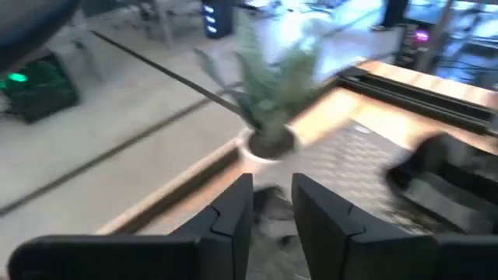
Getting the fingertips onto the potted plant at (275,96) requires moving 1.7 cm right, 0.8 cm up and 18.6 cm forward.
